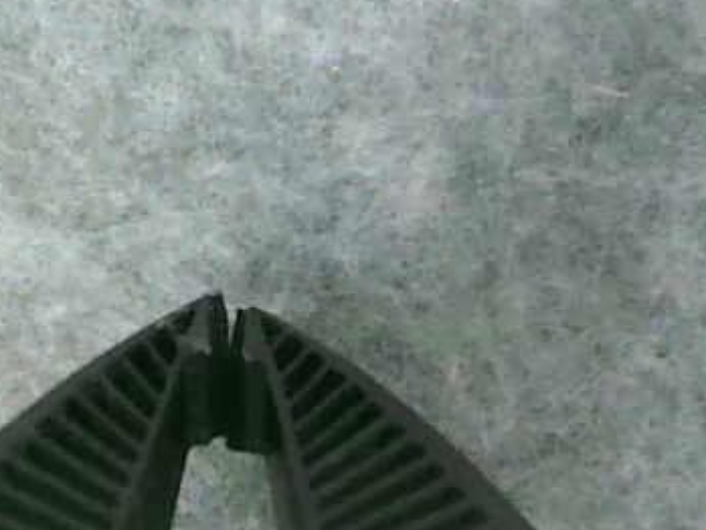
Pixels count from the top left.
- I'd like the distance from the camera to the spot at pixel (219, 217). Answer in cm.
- Approx. 13.5 cm.
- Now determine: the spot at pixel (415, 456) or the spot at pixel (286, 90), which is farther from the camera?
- The spot at pixel (286, 90).
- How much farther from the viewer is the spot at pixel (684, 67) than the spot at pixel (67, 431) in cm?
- Approx. 4.1 cm.
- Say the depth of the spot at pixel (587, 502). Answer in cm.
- Approx. 13.9 cm.
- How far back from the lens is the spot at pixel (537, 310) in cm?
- Approx. 14.0 cm.
